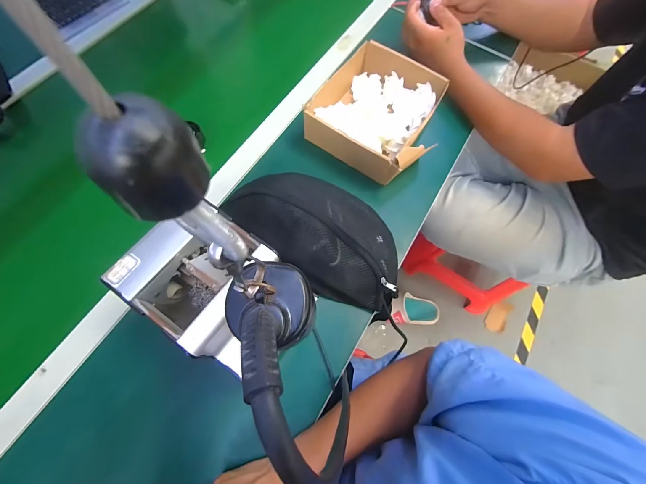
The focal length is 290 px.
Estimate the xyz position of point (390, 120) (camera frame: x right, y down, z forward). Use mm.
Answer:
(123, -222, 534)

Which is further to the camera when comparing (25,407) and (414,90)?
(414,90)

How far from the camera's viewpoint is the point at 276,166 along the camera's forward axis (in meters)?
0.52

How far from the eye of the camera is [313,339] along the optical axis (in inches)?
16.06

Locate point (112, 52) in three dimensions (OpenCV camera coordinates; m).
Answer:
(-0.453, -0.409, 0.629)

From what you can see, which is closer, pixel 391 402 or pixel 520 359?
pixel 391 402

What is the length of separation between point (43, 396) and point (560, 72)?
186.1cm

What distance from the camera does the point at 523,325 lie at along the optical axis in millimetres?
1157

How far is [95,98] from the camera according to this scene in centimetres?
63.5

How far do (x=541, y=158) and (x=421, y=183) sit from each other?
7.67 inches

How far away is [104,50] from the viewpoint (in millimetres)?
615

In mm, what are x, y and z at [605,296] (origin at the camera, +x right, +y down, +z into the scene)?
(1196, 230, 1233)

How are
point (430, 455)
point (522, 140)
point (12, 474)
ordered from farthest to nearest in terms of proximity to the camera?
point (522, 140) > point (12, 474) > point (430, 455)

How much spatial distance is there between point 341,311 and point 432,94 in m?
0.44

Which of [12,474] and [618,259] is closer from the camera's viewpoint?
[12,474]

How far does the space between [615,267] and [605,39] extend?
479 millimetres

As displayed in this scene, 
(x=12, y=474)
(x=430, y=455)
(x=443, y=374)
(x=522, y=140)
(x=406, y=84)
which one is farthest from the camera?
(x=406, y=84)

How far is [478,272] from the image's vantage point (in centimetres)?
120.0

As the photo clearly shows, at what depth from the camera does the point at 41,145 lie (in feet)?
1.93

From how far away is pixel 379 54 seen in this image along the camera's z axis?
54.2cm

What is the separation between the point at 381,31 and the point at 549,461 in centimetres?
76.1

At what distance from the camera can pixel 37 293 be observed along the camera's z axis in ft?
2.22

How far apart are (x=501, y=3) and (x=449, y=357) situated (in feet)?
2.28
